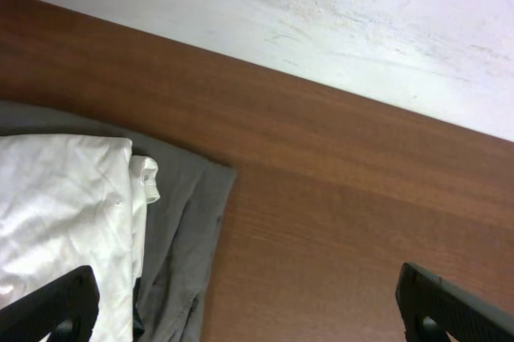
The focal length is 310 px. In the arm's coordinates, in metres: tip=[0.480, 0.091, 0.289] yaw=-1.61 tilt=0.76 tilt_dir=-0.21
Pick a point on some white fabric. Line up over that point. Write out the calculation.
White fabric: at (40, 191)
Where the gripper would land: (208, 269)
Gap right in the picture ≈ -0.162 m
Gap up in the picture ≈ 0.068 m
Picture right, in the arm's axes = (cos(yaw), sin(yaw)) = (cos(-1.61), sin(-1.61)) = (-0.039, -0.999)
Picture up, in the arm's axes = (-sin(yaw), cos(yaw)) = (0.999, -0.039)
Move = gap right × picture right + gap up × picture up = -0.162 × (-0.039, -0.999) + 0.068 × (0.999, -0.039) = (0.074, 0.159) m
Goal = tip + move = (0.480, 0.091) + (0.074, 0.159) = (0.554, 0.250) m
Length of the move = √(0.074² + 0.159²) = 0.175 m
Lined up before moving (within 0.02 m)? 0.175 ≥ 0.02, so no
